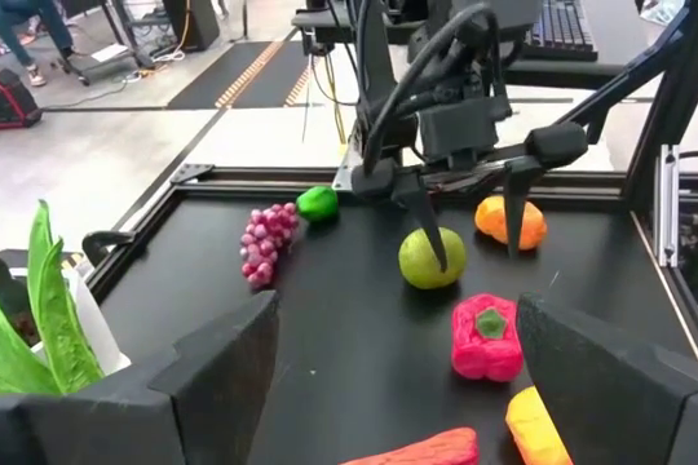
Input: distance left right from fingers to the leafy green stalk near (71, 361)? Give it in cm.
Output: Roughly 16.1 centimetres to the left.
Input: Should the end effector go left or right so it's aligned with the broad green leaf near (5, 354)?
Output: I'm going with left.
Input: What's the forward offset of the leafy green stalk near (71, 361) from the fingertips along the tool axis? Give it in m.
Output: About 0.083 metres along the axis.
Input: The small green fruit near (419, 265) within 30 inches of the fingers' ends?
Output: Yes
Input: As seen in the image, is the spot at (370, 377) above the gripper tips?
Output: No.
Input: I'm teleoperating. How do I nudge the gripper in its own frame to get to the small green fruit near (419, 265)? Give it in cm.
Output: Move 5.4 centimetres to the right, 13.8 centimetres down and 34.1 centimetres forward.
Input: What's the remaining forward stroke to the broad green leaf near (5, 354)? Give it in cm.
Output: About 8.0 centimetres, forward only.
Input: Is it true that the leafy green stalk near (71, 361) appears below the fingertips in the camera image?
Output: Yes.
